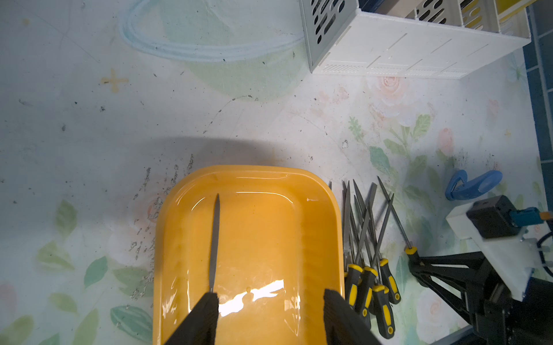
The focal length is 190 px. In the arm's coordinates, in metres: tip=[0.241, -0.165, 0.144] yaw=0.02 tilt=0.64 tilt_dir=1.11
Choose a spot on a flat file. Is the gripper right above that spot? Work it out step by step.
Flat file: pixel (215, 239)
Spot straight below the gripper: (231, 243)
Offset right in the picture ≈ -0.019 m
Offset up in the picture ≈ 0.005 m
Picture right, in the arm's axes = (cos(yaw), sin(yaw)) = (cos(0.02), sin(0.02)) = (1.000, 0.020)
Picture up, in the arm's axes = (-sin(yaw), cos(yaw)) = (-0.020, 1.000)
Move = offset right · picture right + offset up · picture up = -0.019 · (1.000, 0.020) + 0.005 · (-0.020, 1.000) = (-0.019, 0.005) m
Goal = tip + move = (0.241, -0.165) + (-0.019, 0.005) = (0.222, -0.160) m
Distance to move = √((-0.019)² + 0.005²) = 0.01965 m
Lined up (within 0.02 m)? 0.01965 < 0.02, so yes
